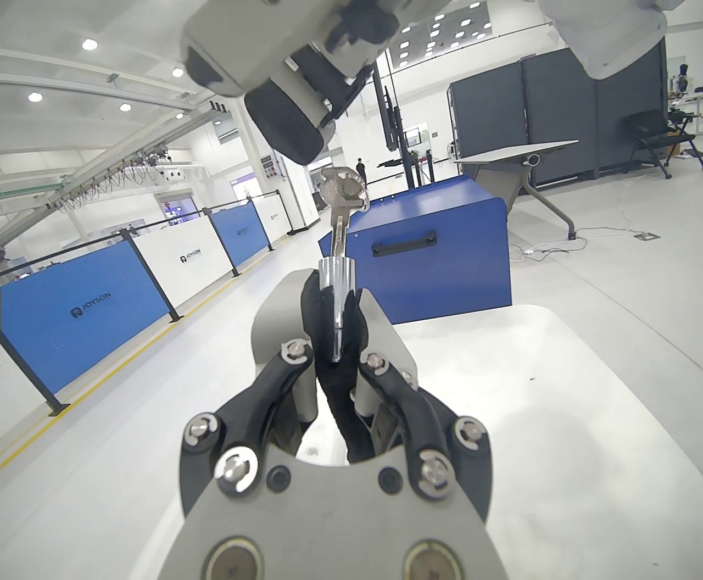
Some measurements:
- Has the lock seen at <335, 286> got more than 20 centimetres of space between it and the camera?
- No
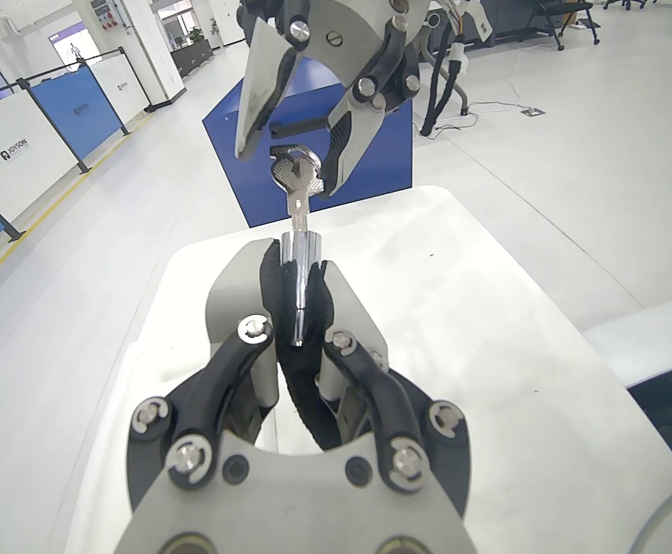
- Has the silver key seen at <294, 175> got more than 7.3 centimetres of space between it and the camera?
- Yes
